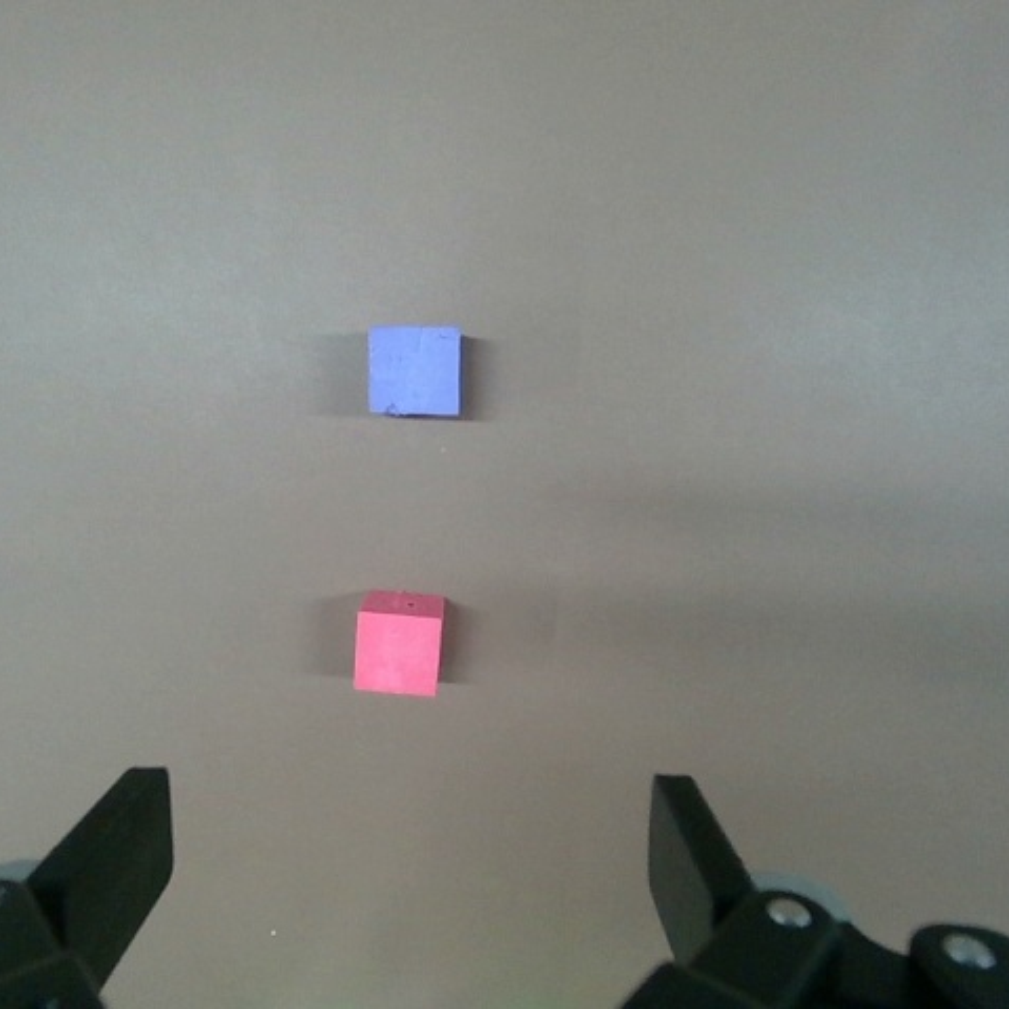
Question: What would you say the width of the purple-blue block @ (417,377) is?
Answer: 2.6 inches.

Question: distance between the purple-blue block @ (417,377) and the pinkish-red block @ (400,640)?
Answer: 7.3 inches.

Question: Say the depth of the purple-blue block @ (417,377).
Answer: 21.7 inches.

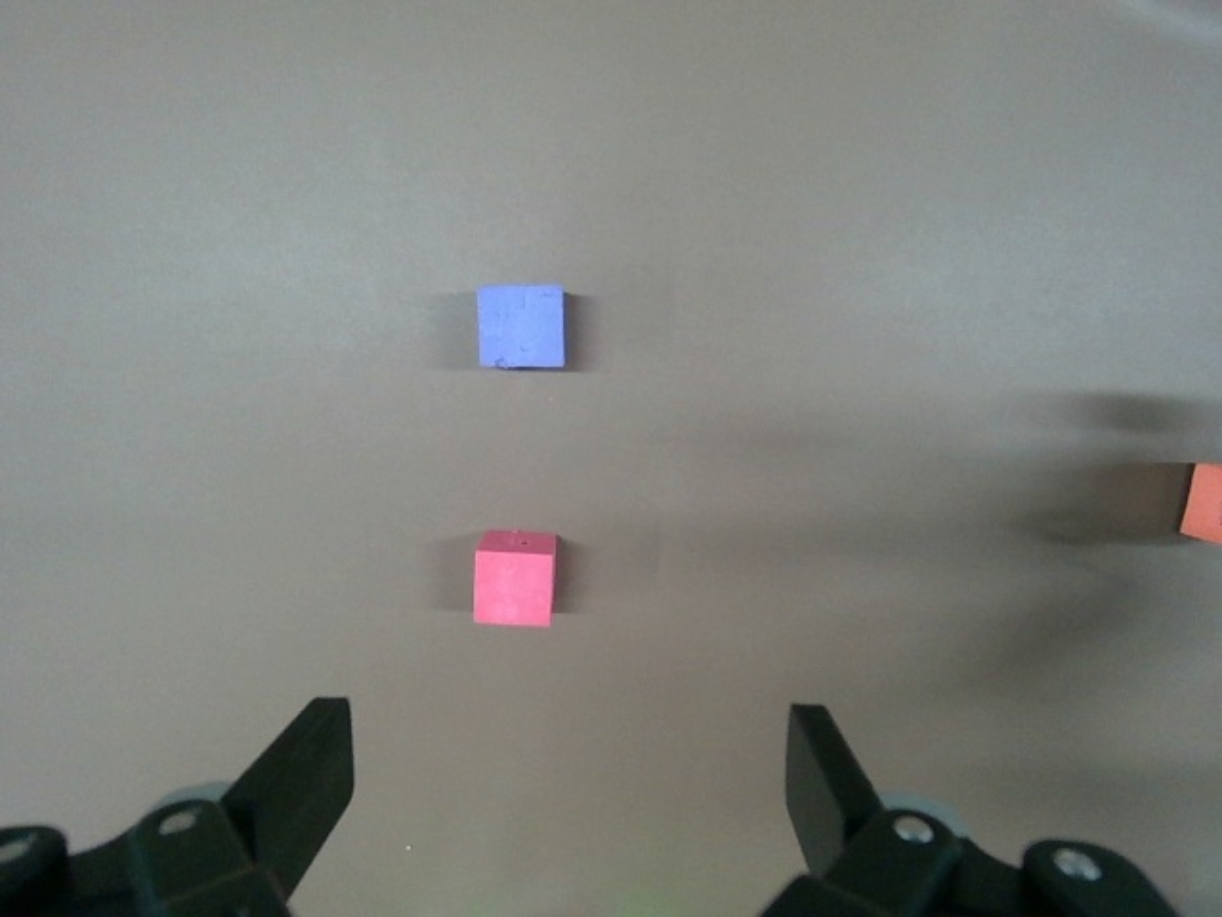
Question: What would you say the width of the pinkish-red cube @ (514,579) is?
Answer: 2.5 inches.

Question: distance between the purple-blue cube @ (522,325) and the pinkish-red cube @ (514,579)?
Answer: 7.6 inches.

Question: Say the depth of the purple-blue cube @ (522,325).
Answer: 21.2 inches.

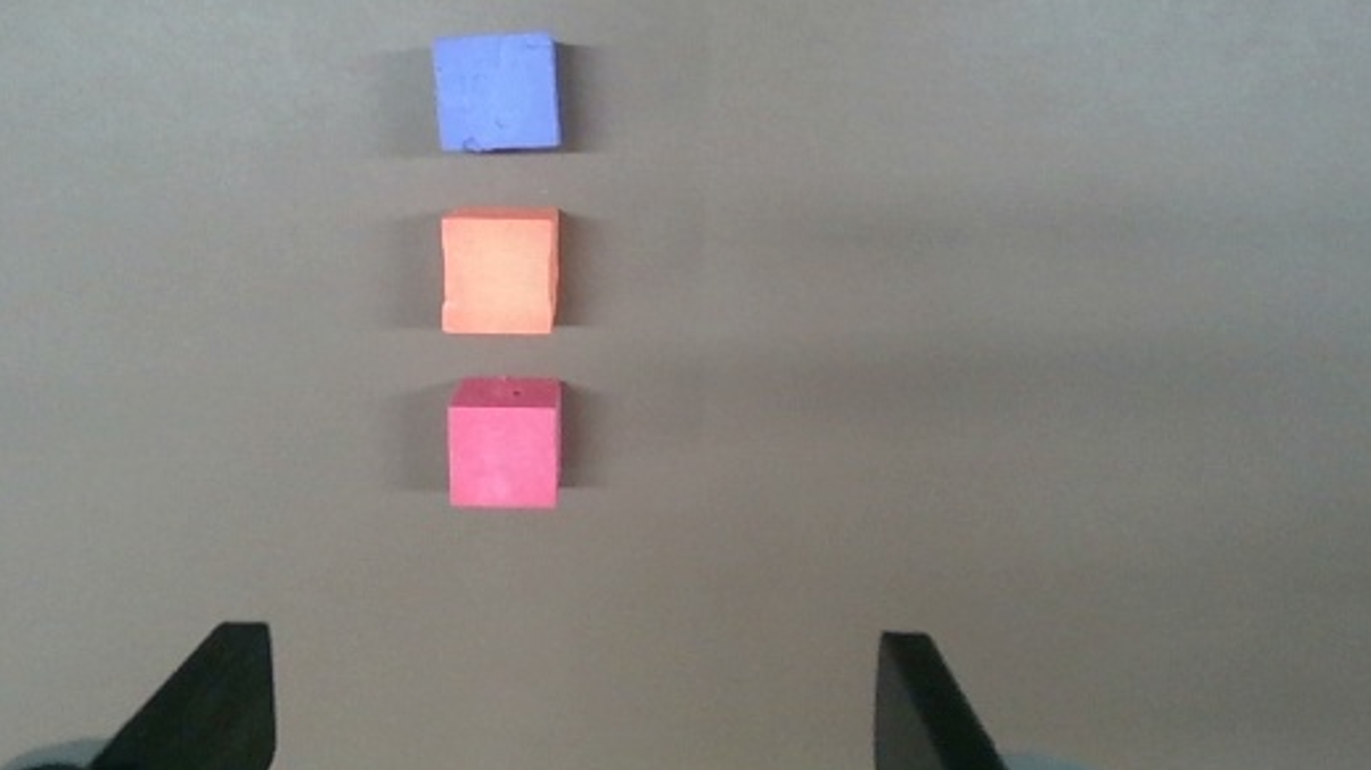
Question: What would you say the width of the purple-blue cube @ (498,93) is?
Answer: 2.6 inches.

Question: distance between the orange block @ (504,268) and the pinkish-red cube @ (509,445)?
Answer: 3.9 inches.

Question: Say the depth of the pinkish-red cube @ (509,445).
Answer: 22.5 inches.

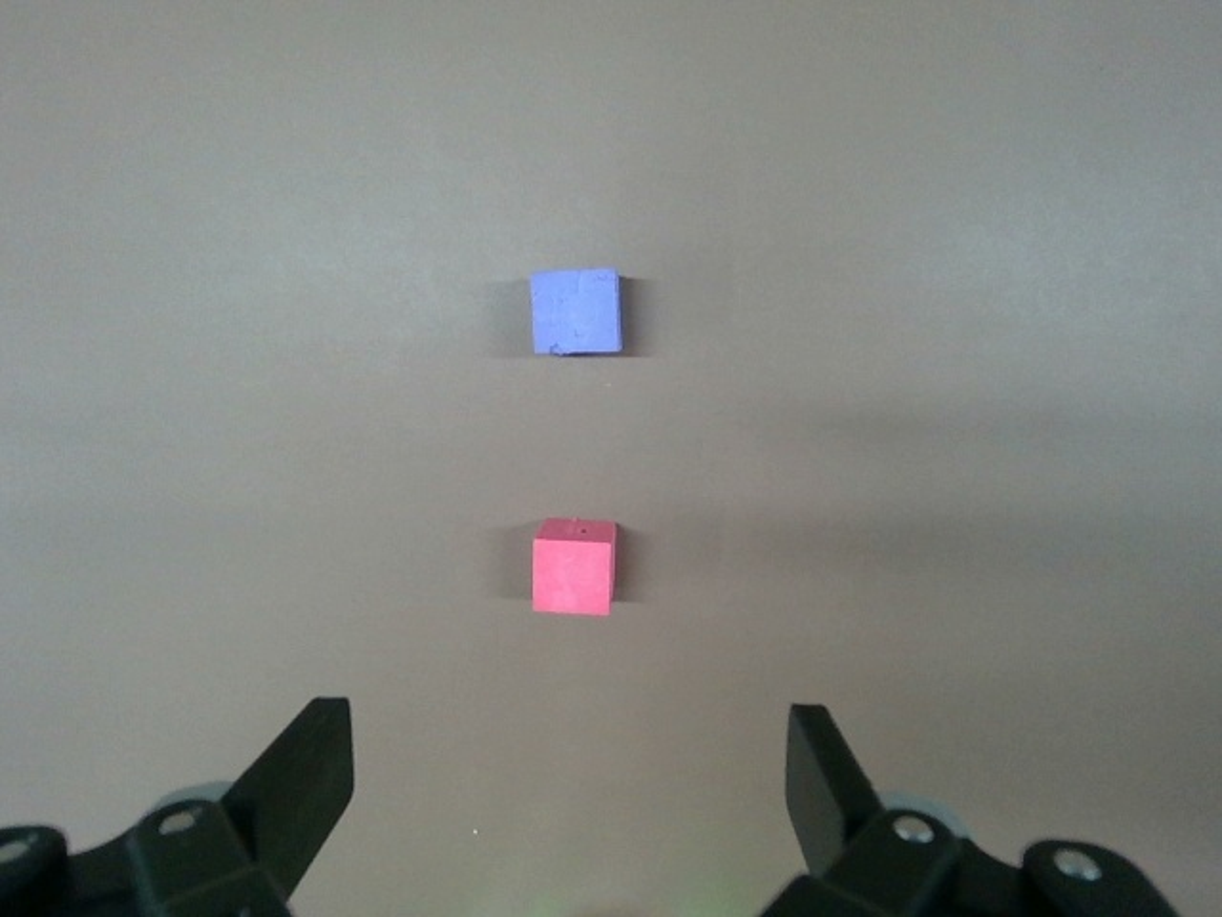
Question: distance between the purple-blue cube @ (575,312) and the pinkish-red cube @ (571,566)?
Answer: 7.5 inches.

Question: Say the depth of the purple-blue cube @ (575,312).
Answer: 20.9 inches.

